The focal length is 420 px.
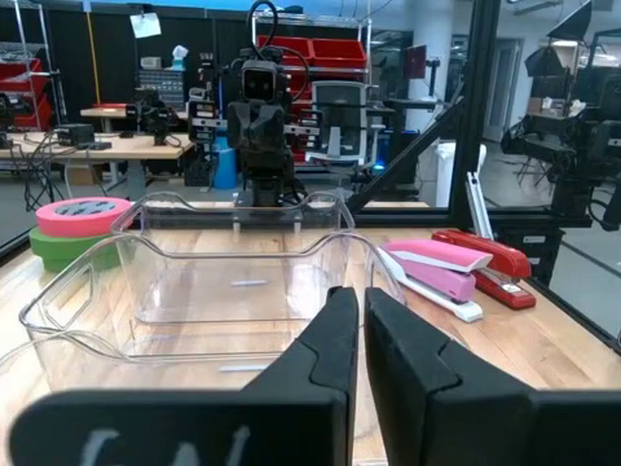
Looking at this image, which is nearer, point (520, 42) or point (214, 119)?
point (214, 119)

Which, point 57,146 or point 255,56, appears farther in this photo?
point 57,146

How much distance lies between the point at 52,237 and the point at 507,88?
5.144 meters

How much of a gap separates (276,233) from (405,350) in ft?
2.202

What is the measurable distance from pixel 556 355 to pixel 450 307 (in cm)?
11.7

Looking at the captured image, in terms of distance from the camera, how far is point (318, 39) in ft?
14.909

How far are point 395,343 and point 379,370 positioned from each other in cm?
1.6

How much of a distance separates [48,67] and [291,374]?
5787 mm

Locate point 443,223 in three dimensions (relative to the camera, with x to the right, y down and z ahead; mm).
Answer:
(256, -18, 798)

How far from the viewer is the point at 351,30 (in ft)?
15.338

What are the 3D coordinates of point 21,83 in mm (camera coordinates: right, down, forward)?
(-3045, -1574, 4491)

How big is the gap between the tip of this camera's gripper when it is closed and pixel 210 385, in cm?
29.6

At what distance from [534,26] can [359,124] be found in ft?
8.938

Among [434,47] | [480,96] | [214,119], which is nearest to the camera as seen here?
[214,119]

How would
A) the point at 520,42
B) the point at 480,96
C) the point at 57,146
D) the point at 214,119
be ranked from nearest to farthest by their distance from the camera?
the point at 214,119, the point at 480,96, the point at 57,146, the point at 520,42

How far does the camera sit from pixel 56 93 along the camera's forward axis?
4.728 m

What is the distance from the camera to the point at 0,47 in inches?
180.72

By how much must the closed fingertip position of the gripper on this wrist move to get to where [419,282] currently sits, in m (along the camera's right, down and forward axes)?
(0.126, 0.043, 0.419)

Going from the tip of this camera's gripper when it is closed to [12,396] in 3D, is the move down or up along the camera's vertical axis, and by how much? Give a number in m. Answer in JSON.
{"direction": "down", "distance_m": 0.114}

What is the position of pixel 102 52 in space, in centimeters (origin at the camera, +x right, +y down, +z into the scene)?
(-232.0, -201.9, 474.8)

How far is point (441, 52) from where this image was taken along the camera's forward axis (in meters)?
3.765

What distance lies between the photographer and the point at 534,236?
803 mm

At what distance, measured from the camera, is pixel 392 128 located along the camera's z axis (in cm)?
362.7

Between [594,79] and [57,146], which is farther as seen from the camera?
[57,146]

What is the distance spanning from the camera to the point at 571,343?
0.432 meters

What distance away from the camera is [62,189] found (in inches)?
133.29

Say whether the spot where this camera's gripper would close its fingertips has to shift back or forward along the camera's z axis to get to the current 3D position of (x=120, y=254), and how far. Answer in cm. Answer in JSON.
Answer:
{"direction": "forward", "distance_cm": 29.5}
